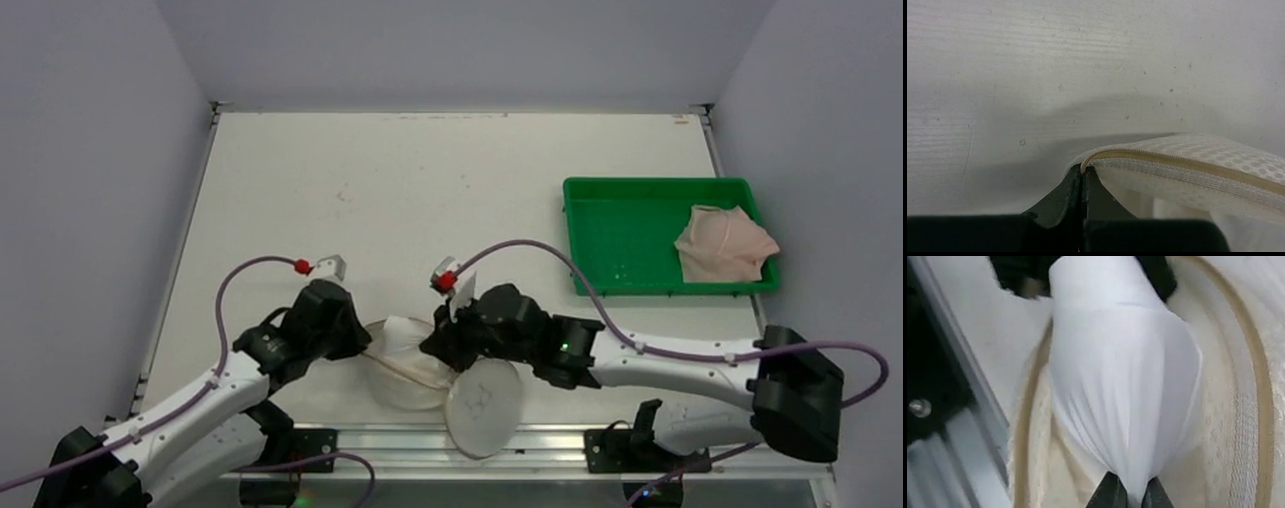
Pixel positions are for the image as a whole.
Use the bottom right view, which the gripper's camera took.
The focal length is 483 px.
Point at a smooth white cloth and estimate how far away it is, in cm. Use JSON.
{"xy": [1121, 369], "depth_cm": 13.1}
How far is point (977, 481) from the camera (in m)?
0.32
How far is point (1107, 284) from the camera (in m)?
0.14
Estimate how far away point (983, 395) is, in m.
0.33
